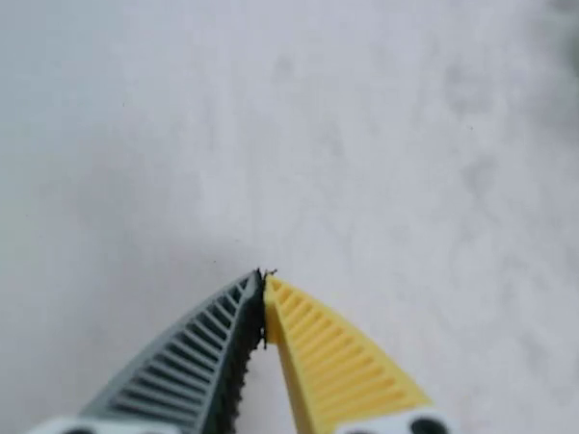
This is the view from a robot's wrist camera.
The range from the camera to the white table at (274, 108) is 18 cm.
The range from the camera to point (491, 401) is 13 cm.
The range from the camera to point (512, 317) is 14 cm.
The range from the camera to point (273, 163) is 17 cm.
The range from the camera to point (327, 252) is 16 cm.
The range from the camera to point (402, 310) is 15 cm.
